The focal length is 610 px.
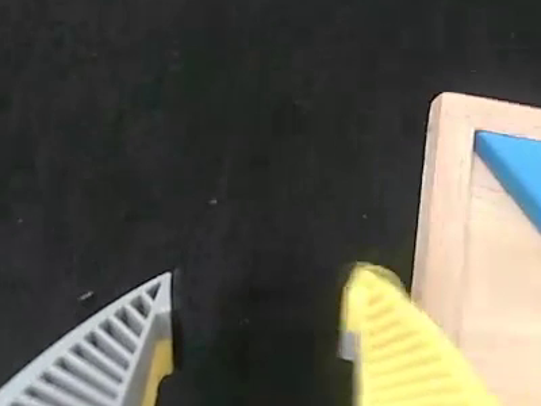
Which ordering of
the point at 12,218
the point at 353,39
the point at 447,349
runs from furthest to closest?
the point at 353,39, the point at 12,218, the point at 447,349

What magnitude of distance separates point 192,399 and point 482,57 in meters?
0.13

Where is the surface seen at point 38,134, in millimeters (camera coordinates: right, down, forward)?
(-64, -19, 164)

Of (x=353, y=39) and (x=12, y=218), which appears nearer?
(x=12, y=218)

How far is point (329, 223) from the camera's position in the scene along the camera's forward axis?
6.80 inches

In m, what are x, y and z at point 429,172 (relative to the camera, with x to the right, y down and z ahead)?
(0.044, -0.009, 0.178)

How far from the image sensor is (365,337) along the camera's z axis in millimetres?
111

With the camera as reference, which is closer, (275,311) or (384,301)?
(384,301)

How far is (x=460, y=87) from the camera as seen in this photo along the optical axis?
189 millimetres

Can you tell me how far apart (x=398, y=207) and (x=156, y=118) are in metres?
0.07

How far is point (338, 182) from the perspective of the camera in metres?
0.18

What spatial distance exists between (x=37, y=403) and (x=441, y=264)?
0.12 meters

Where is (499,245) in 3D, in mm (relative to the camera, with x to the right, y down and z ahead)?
(63, 12, 177)

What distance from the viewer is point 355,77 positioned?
0.18 m

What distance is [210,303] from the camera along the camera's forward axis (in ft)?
0.53

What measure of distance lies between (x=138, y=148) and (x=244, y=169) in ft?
0.10

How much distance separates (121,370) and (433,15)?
0.482 ft

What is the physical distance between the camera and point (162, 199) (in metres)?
0.17

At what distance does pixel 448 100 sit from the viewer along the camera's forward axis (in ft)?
0.59

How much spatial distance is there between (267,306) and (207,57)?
0.240ft

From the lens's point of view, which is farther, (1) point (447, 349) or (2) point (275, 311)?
(2) point (275, 311)

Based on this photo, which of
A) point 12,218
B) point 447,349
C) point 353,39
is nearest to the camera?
point 447,349

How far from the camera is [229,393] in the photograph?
0.519 feet
